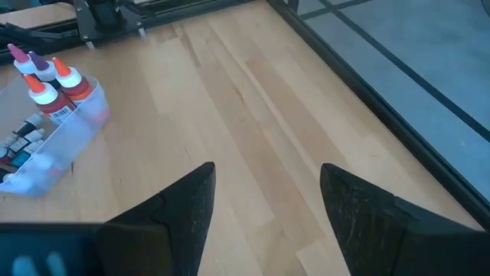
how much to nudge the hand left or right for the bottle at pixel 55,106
Left 266 mm
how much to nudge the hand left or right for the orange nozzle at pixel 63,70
Left 257 mm
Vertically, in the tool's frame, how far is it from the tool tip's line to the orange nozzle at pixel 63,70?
Up 24 mm
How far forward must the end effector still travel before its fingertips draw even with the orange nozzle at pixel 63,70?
Approx. 249 mm
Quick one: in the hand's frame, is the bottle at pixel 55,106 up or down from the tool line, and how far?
Down 21 mm
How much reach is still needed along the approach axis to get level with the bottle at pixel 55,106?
Approx. 229 mm
